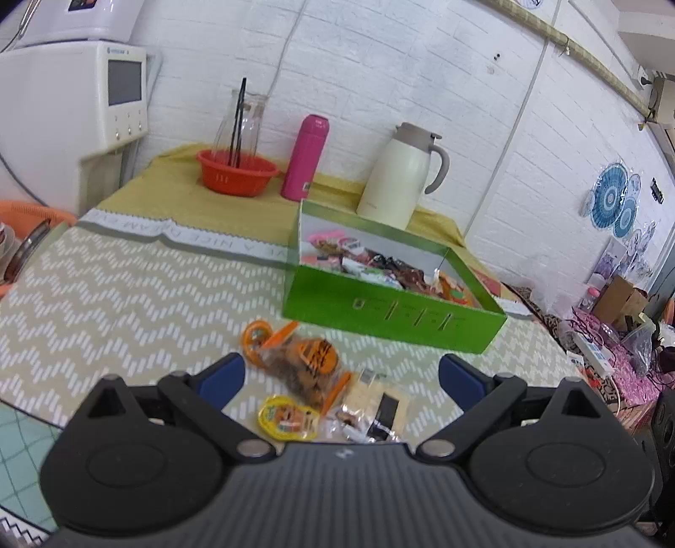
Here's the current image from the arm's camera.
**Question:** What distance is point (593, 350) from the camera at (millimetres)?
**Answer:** 752 millimetres

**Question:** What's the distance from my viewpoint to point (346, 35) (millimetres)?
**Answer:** 567 millimetres

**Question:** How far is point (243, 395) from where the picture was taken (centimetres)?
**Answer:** 22.6 centimetres

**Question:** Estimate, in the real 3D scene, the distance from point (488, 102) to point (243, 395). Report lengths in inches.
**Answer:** 35.2 inches

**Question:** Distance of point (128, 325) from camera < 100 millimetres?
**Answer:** No

